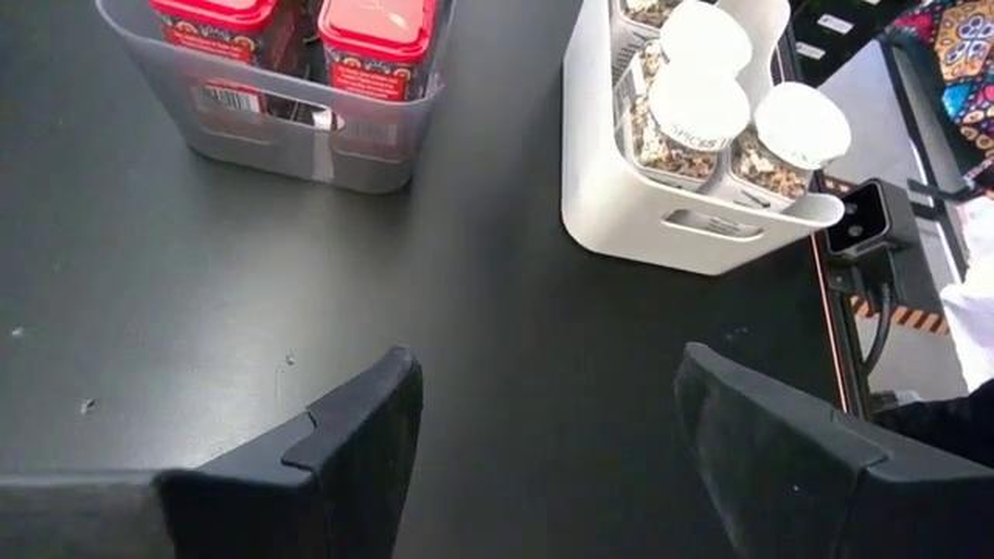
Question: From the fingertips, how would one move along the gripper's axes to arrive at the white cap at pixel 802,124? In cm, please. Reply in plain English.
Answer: 13.3 centimeters right, 4.6 centimeters up and 15.5 centimeters forward, gripper frame.

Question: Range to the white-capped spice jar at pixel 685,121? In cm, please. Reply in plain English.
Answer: Estimated at 22.3 centimeters.

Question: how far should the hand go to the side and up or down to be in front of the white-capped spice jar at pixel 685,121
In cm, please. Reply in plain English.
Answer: 7.1 centimeters right and 4.8 centimeters up in the tool frame.

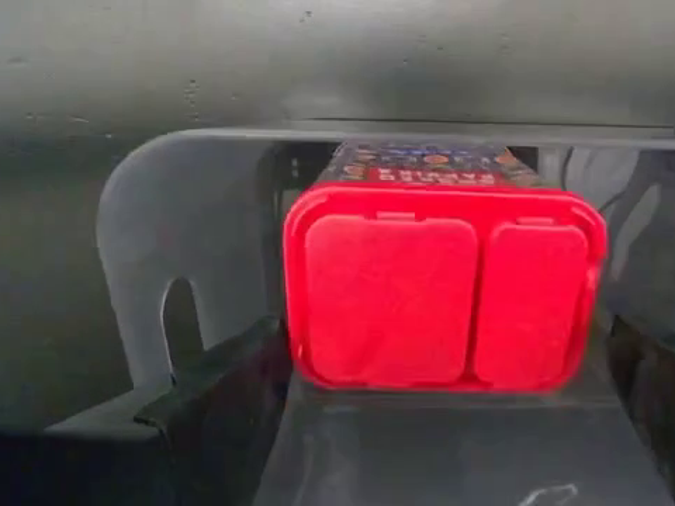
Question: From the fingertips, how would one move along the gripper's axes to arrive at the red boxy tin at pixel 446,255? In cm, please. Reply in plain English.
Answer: 0.3 centimeters left, 2.8 centimeters up and 2.0 centimeters back, gripper frame.

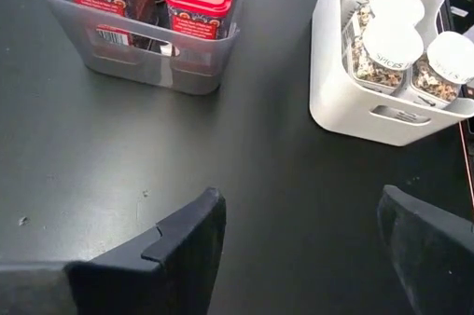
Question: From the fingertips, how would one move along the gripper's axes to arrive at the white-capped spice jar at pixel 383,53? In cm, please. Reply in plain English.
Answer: 7.1 centimeters right, 4.7 centimeters up and 13.8 centimeters forward, gripper frame.

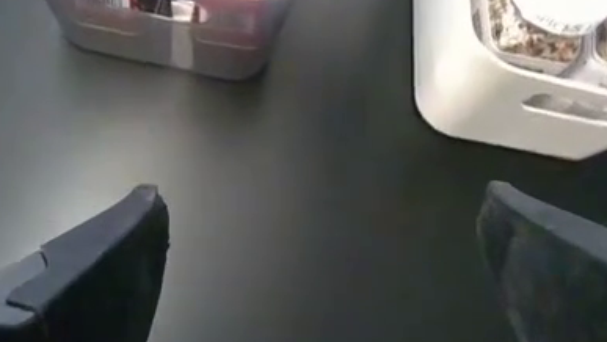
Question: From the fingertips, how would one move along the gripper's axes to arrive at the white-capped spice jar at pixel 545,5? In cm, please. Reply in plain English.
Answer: 10.7 centimeters right, 2.8 centimeters up and 12.9 centimeters forward, gripper frame.

